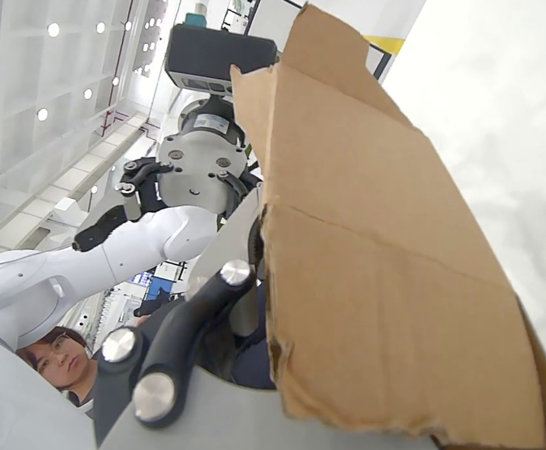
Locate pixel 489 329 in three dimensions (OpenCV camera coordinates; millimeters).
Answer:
(52, 25, 74)

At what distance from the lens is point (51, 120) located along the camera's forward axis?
545.2 cm

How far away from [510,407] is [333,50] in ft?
0.374

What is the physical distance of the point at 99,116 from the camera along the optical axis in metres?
6.517

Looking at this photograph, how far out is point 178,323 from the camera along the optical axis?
73 mm

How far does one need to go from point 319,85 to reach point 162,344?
0.087m

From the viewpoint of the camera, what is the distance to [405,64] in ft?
1.614

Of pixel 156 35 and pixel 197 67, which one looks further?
pixel 156 35

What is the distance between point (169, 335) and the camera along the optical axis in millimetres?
71

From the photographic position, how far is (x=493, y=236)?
28.9 centimetres

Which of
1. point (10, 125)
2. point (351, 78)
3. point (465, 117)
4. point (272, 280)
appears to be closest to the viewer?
point (272, 280)

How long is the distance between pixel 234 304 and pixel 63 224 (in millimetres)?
6474

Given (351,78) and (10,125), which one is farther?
(10,125)

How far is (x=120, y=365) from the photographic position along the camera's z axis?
7.3 cm

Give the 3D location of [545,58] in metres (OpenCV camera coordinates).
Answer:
(0.267, -0.161, 0.259)

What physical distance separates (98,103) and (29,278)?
755.0cm

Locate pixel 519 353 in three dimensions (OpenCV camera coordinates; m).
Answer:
(0.059, 0.031, 0.073)

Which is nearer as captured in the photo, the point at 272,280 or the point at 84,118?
the point at 272,280

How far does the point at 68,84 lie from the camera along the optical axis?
17.754 feet

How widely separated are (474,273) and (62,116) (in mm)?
7293

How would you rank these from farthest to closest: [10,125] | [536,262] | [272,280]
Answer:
[10,125]
[536,262]
[272,280]

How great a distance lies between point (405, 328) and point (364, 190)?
34 millimetres

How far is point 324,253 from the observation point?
7.0 cm
